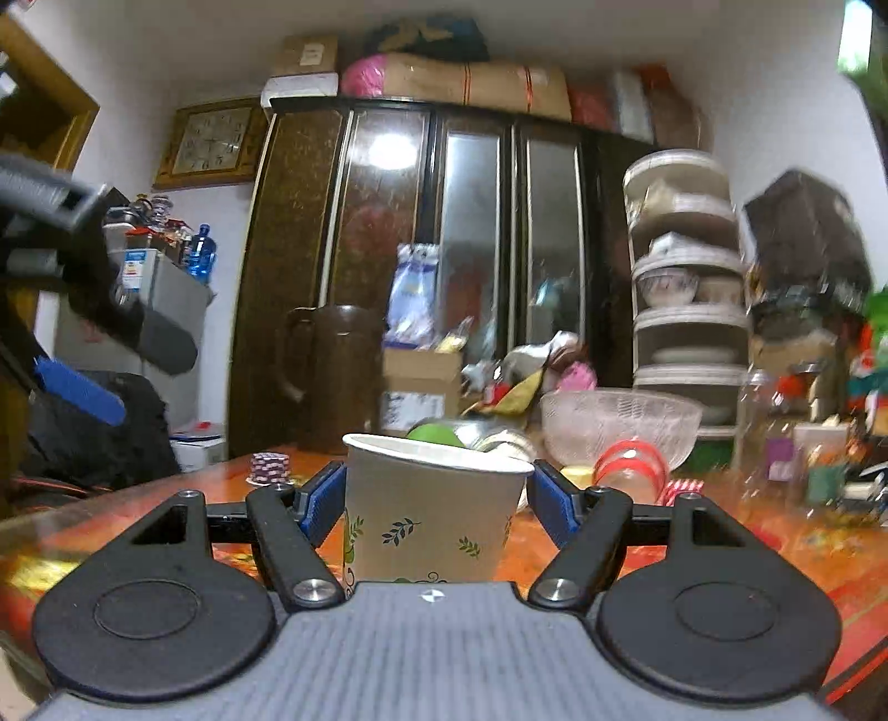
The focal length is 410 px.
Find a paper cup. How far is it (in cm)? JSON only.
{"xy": [430, 512], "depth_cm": 10.3}
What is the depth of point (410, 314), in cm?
123.7
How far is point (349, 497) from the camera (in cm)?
11.3
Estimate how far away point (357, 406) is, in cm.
66.4
